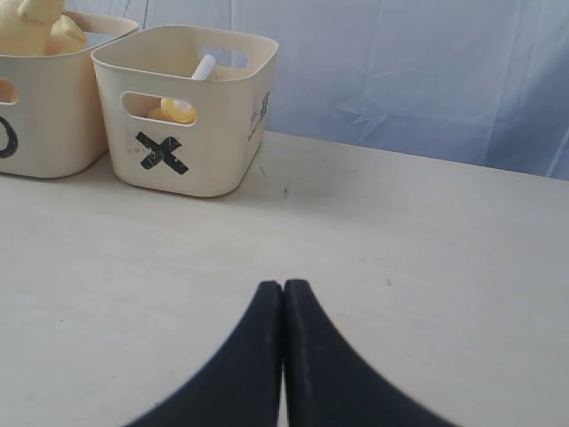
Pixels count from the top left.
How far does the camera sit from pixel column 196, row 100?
43.1 centimetres.
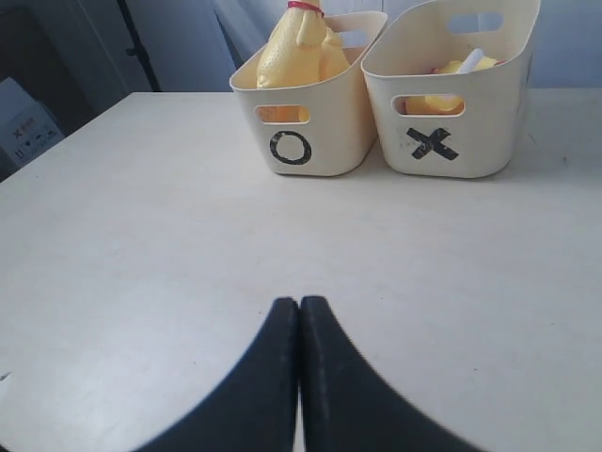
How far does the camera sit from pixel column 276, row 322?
10.0 centimetres.
